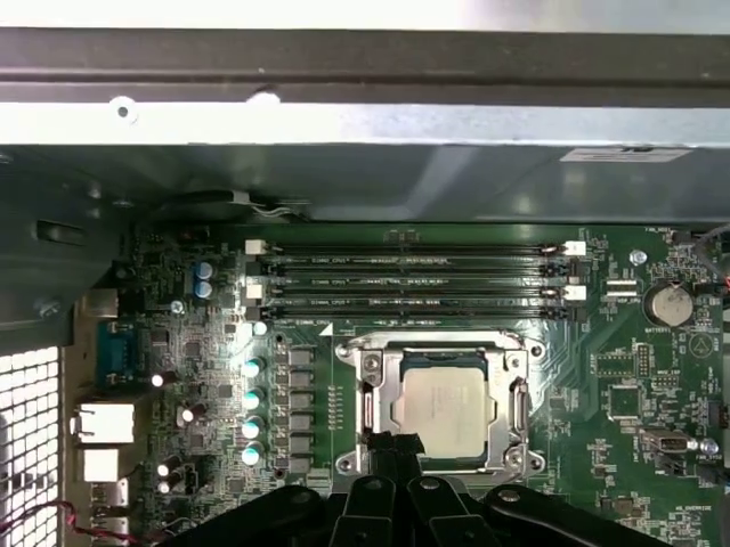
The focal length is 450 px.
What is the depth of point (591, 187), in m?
0.15
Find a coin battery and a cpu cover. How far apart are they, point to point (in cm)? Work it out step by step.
Coin battery: pixel (665, 303), depth ≈ 21.8 cm
Cpu cover: pixel (376, 386), depth ≈ 21.6 cm
Offset across the image ≈ 14.7 cm
Depth offset = 21.8 - 21.6 = 0.2 cm
Distance = √(offset across the image² + depth offset²) = √(14.7² + 0.2²) = 14.7 cm
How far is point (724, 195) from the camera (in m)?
0.16
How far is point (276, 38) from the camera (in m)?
0.07
